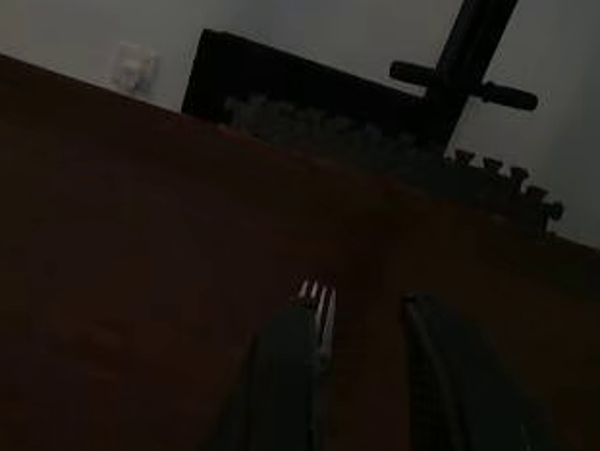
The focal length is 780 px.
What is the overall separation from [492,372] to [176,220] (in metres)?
0.345

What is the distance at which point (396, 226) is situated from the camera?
1.659 ft

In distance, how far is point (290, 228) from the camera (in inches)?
18.03

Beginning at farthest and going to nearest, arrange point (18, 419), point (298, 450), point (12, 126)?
point (12, 126), point (18, 419), point (298, 450)

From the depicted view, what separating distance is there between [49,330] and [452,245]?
0.934 feet

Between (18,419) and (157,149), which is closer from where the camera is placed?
(18,419)

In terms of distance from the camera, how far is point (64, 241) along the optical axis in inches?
14.55

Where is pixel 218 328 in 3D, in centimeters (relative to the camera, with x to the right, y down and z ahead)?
(-3.7, 4.7, 35.4)

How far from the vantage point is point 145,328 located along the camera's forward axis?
0.337 metres

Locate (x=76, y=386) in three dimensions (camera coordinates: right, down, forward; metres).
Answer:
(-0.085, 0.061, 0.294)

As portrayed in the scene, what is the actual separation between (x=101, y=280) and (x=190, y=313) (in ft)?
0.142

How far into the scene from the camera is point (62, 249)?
364 mm

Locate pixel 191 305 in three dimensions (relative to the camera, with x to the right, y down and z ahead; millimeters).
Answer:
(-51, 38, 363)

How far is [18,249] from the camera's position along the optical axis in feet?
1.157

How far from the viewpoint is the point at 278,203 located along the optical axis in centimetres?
47.9

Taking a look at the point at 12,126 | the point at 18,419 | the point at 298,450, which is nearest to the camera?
the point at 298,450

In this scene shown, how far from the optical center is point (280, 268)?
0.416 meters

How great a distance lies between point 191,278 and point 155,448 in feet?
0.370

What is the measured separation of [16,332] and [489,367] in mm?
257

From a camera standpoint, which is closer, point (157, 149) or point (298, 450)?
point (298, 450)

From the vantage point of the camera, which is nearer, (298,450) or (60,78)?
(298,450)

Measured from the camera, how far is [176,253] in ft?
1.295

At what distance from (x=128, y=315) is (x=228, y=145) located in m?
0.207
